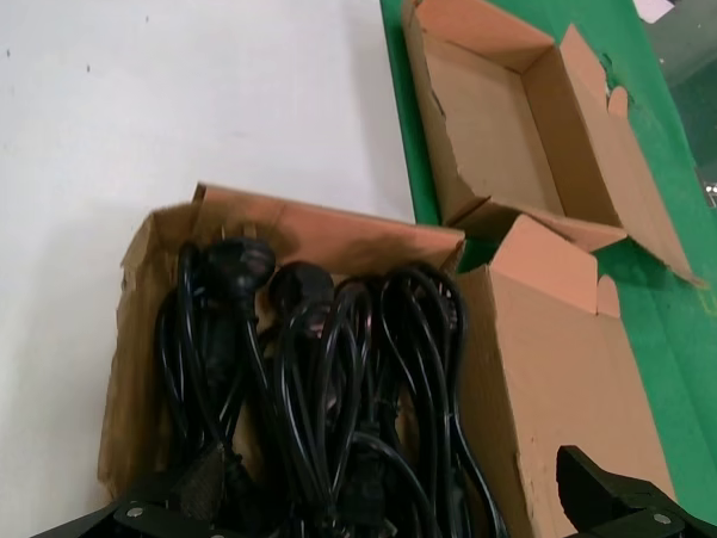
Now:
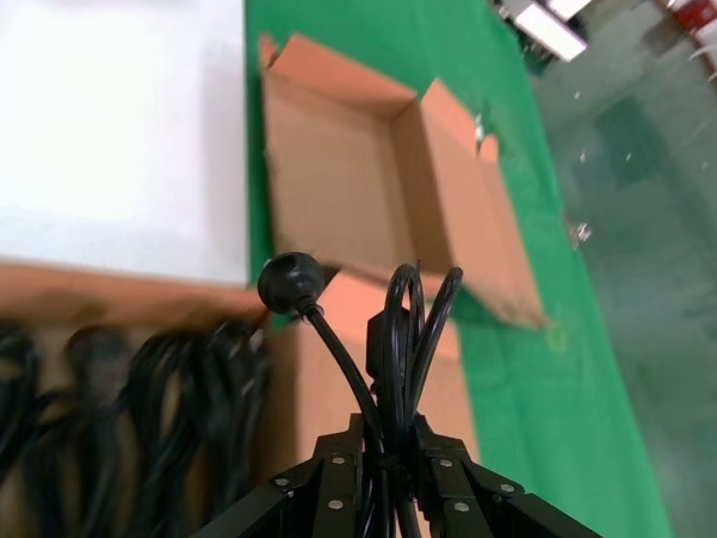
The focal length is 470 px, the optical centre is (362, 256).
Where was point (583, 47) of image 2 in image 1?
[671, 5]
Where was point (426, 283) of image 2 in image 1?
[595, 231]
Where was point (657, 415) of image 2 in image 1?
out of view
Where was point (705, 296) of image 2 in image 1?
out of view
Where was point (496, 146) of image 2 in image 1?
[626, 99]
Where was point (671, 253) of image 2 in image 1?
out of view
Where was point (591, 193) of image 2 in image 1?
hidden
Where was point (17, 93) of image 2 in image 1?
[193, 42]
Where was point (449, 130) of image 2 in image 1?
[583, 79]
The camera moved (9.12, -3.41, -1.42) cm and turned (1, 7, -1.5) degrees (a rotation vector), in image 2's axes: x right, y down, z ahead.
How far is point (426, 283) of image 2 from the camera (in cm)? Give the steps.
In image 1: (595, 231)
Lens distortion: small
Corrected for the turn = (595, 231) rotated by (-1, -7, 1.5) degrees = (528, 245)
Parallax in x = 528 - 426 = 102 px
Pixels from centre = 528 - 362 = 166 px
Depth = (focal length * move right - pixels from centre * move ahead) / parallax = (470 * 9.12 - 166 * (-1.42)) / 102 = (4286.4 - (-235.72)) / 102 = 4522.12 / 102 = 44.3 cm
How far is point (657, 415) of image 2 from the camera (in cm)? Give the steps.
In image 1: out of view, so can't triangulate
Depth ~ 253.0 cm
